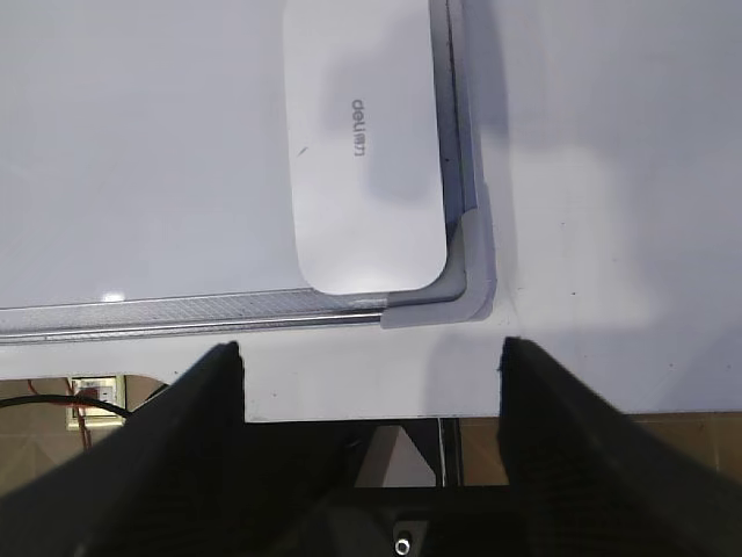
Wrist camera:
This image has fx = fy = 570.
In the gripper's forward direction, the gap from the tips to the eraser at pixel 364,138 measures 13.1 cm.
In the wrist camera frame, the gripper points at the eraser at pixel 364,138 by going up.
